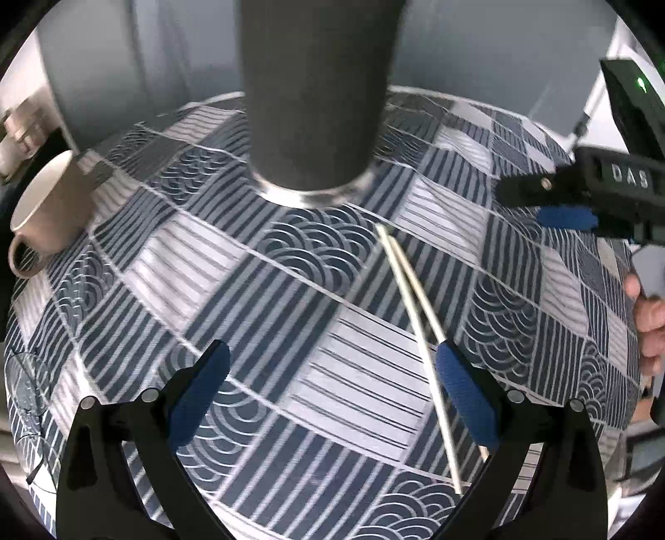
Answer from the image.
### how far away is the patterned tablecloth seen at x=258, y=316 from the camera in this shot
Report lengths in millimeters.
Approx. 147 mm

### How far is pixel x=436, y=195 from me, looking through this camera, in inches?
Approx. 8.3 in

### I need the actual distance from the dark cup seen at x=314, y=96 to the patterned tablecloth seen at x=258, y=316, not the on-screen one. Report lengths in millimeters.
Approx. 133 mm

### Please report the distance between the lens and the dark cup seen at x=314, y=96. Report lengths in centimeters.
Approx. 12.0 cm

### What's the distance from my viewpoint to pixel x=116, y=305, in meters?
Approx. 0.137 m

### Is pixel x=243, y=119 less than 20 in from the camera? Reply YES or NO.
YES

